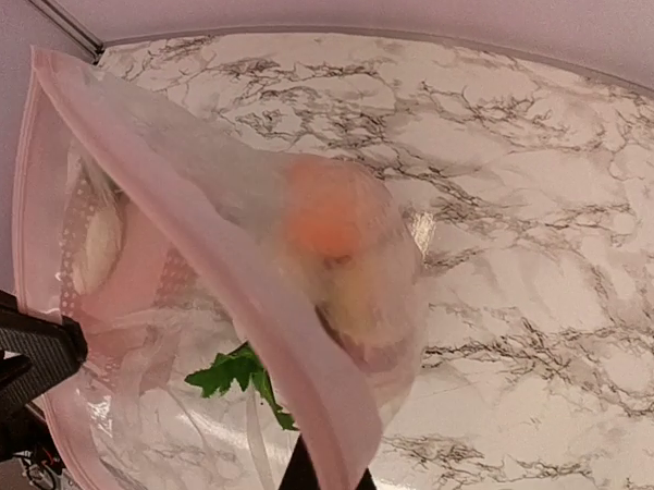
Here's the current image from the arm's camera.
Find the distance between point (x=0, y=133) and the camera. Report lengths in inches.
Approx. 19.7 inches
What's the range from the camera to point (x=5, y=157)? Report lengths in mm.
Approx. 524 millimetres
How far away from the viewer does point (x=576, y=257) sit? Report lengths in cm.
Approx. 35.8 centimetres
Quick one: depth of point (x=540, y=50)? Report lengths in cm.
Approx. 41.6 centimetres
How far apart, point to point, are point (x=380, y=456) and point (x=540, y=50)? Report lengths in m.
Approx. 0.554 metres
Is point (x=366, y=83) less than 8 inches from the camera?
No
